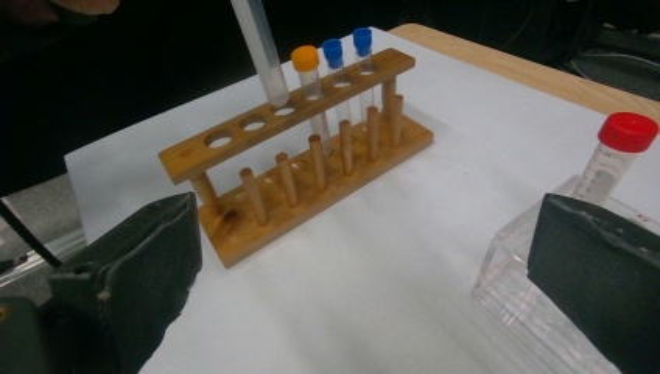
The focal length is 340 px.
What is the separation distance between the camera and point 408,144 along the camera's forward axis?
340 millimetres

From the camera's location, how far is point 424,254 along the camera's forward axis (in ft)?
0.882

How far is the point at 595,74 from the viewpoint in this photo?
149.6 centimetres

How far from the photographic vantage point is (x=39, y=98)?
37.98 inches

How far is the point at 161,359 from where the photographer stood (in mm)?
233

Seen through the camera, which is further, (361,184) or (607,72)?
(607,72)

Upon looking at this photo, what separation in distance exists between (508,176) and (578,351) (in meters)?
0.156

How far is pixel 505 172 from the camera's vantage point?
1.053 feet

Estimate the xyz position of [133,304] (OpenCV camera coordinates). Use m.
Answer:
(-0.036, 0.022, 0.062)

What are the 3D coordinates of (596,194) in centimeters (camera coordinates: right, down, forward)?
(15.0, 0.4, 18.9)

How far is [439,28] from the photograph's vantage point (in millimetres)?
1500

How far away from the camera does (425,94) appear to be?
1.400 feet

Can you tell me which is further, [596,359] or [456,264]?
[456,264]

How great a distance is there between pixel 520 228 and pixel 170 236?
7.34 inches

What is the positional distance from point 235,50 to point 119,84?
0.374 meters

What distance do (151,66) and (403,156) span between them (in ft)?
3.251

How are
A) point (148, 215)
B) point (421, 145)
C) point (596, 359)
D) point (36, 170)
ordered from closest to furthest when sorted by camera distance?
point (148, 215)
point (596, 359)
point (421, 145)
point (36, 170)
